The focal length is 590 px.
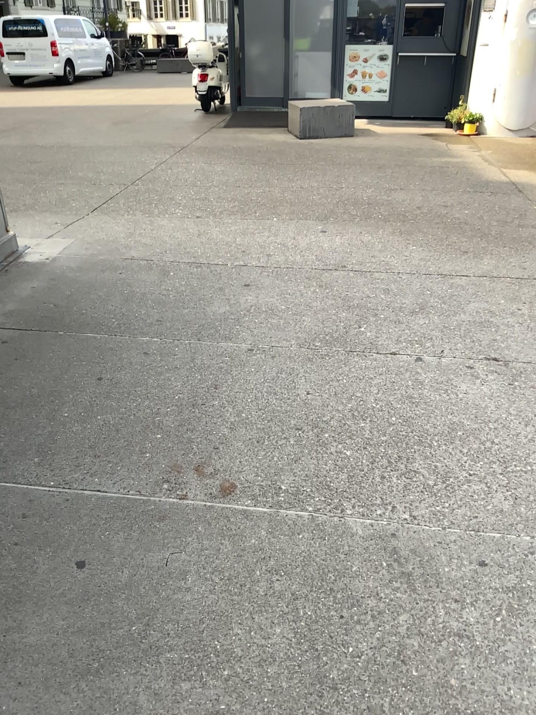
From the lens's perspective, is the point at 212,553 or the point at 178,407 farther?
the point at 178,407

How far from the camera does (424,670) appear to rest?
4.85ft

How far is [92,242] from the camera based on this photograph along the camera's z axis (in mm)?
4543

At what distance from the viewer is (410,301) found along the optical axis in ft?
11.6

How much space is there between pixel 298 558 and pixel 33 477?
1011 millimetres

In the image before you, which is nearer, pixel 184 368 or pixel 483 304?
pixel 184 368

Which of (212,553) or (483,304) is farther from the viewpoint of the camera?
(483,304)

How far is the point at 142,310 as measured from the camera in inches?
136

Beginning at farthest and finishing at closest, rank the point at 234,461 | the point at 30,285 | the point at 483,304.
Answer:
the point at 30,285
the point at 483,304
the point at 234,461

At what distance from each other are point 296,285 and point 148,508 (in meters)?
2.10

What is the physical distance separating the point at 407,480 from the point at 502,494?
318mm

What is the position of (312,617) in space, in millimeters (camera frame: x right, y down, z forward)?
(124, 725, 1609)

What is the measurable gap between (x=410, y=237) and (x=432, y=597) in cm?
340

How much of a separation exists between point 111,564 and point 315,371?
53.1 inches

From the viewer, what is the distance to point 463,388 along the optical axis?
2.65 meters

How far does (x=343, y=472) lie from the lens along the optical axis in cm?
216

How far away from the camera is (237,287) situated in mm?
3742

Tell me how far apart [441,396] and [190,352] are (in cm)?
123

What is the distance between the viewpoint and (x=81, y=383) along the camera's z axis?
273 cm

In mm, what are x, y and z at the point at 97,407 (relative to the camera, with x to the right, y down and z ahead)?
(-723, 248, 2539)

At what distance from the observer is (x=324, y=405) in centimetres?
254

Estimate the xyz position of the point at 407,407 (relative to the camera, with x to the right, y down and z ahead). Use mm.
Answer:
(597, 246, 2518)

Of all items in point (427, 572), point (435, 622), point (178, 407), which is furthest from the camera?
point (178, 407)
